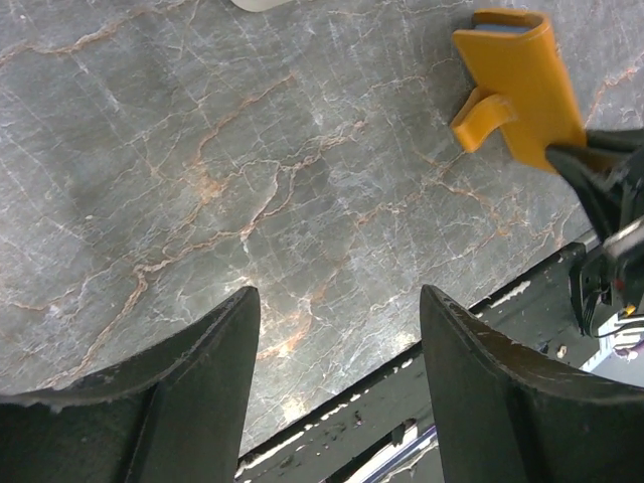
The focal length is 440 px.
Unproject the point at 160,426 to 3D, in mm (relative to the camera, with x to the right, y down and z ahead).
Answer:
(-25, 29, 70)

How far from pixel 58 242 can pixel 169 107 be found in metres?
0.069

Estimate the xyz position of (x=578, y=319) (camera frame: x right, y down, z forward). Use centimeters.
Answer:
(22.5, 6.8, 36.8)

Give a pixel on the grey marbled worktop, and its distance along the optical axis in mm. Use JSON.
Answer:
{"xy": [112, 151], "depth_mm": 177}

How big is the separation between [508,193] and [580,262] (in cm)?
11.4

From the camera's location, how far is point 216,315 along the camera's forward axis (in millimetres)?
116

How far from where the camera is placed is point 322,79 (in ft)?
0.714

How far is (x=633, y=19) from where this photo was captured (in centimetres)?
34.9

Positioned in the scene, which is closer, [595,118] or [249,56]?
[249,56]

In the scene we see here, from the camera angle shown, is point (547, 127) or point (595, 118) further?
point (595, 118)

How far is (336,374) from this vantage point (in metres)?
0.249

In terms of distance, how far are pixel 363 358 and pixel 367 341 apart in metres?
0.010

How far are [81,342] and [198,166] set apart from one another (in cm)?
8.7

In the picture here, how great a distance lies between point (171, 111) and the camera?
7.31 inches

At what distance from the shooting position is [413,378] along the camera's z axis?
0.920ft

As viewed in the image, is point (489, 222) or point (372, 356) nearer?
point (372, 356)

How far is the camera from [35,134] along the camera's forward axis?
0.538 ft

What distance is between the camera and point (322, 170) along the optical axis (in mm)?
225
